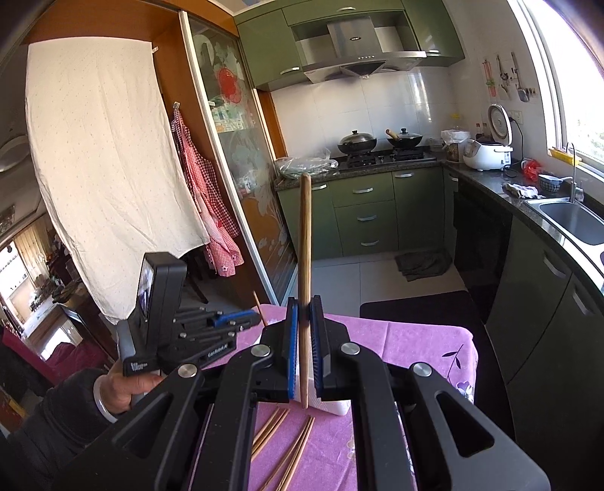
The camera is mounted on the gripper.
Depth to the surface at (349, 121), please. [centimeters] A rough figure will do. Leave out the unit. 181
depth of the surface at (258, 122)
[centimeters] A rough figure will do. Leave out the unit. 162
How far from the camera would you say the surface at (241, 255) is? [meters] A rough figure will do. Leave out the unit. 1.35
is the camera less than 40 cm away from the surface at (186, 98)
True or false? False
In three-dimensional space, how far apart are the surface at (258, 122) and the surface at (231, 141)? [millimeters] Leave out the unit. 517
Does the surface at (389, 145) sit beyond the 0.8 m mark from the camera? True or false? True
